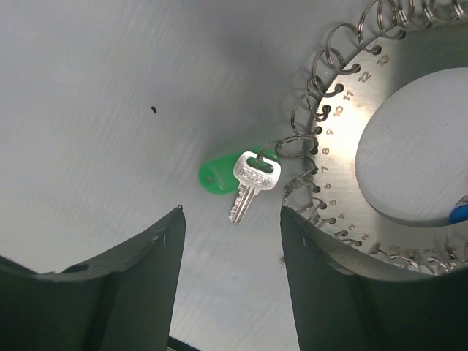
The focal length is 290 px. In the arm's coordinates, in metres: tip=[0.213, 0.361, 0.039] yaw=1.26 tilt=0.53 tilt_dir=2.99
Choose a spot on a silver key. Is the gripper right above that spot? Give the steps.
Silver key: at (254, 179)
Where the gripper would land: (236, 196)
Error right in the image ≈ 0.010 m
Error up in the image ≈ 0.014 m
Image right, in the arm's axes = (cos(yaw), sin(yaw)) = (cos(1.26), sin(1.26)) = (0.306, 0.952)
Image up, in the arm's axes = (-sin(yaw), cos(yaw)) = (-0.952, 0.306)
Move = error right · image right + error up · image up = 0.010 · (0.306, 0.952) + 0.014 · (-0.952, 0.306) = (-0.010, 0.014) m
New position = tip + move = (0.213, 0.361) + (-0.010, 0.014) = (0.203, 0.375) m
Length of the move = √((-0.010)² + 0.014²) = 0.017 m
Lined up (within 0.02 m)? 0.017 < 0.02, so yes
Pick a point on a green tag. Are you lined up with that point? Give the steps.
Green tag: at (216, 178)
Where the gripper would land: (236, 196)
Error right in the image ≈ -0.010 m
Error up in the image ≈ 0.012 m
Image right, in the arm's axes = (cos(yaw), sin(yaw)) = (cos(1.26), sin(1.26)) = (0.306, 0.952)
Image up, in the arm's axes = (-sin(yaw), cos(yaw)) = (-0.952, 0.306)
Move = error right · image right + error up · image up = -0.010 · (0.306, 0.952) + 0.012 · (-0.952, 0.306) = (-0.014, -0.006) m
New position = tip + move = (0.213, 0.361) + (-0.014, -0.006) = (0.199, 0.355) m
Length of the move = √((-0.014)² + (-0.006)²) = 0.015 m
Lined up (within 0.02 m)? 0.015 < 0.02, so yes
